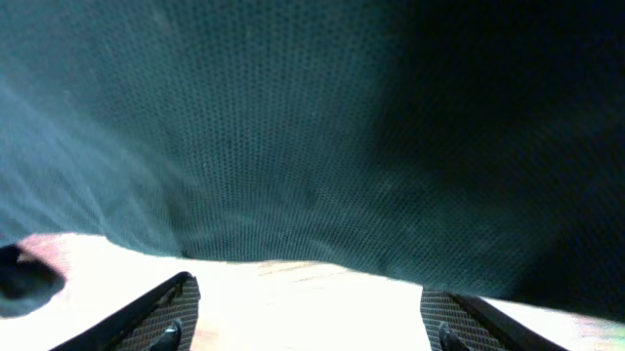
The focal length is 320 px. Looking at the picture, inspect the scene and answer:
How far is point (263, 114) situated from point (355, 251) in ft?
0.154

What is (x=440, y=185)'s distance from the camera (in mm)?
76

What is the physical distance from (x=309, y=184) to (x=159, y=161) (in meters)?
0.050

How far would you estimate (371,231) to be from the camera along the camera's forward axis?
0.088m

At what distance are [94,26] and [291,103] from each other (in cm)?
5.4

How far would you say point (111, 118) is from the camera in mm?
98

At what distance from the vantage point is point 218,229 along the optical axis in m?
0.110

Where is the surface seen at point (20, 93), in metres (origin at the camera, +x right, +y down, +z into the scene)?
(-0.100, -0.028, 0.109)

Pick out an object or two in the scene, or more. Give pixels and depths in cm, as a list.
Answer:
- black fabric (322, 127): 7.8 cm

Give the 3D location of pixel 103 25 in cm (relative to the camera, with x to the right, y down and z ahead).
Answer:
(-5.1, -3.7, 7.8)

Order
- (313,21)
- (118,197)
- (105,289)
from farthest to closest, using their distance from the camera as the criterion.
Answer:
(105,289), (118,197), (313,21)

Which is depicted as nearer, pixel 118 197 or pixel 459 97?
pixel 459 97

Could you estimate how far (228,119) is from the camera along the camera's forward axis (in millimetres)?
84

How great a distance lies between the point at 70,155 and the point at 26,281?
0.651 feet

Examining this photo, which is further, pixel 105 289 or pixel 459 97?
pixel 105 289

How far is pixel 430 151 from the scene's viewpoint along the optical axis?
0.073 metres

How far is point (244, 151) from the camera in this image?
8.9cm

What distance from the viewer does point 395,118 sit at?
71mm
